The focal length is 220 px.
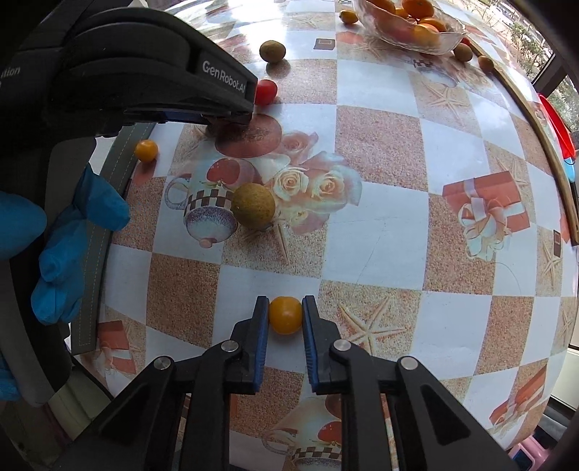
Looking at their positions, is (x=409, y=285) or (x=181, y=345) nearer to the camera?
(x=409, y=285)

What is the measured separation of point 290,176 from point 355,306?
0.298 ft

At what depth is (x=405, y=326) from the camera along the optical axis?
0.117m

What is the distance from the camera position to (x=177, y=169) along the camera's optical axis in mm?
159

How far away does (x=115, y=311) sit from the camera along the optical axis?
160mm

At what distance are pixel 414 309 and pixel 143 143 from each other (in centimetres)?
24.4

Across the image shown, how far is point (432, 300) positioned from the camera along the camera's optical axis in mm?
115

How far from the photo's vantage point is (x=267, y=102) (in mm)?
143

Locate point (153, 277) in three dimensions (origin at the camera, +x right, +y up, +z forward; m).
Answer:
(-0.103, -0.023, 0.153)

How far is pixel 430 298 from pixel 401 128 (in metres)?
0.119

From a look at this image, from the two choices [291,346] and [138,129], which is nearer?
[291,346]

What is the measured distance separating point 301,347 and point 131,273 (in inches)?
5.93

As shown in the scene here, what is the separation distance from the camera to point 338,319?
0.411 feet

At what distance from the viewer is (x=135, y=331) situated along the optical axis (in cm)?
15.3

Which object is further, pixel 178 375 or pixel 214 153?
pixel 214 153

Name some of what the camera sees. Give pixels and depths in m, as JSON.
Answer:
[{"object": "yellow tomato", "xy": [286, 314], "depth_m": 0.112}]

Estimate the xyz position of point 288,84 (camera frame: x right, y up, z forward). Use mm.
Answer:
(4, 135, 148)

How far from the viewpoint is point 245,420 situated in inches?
4.85
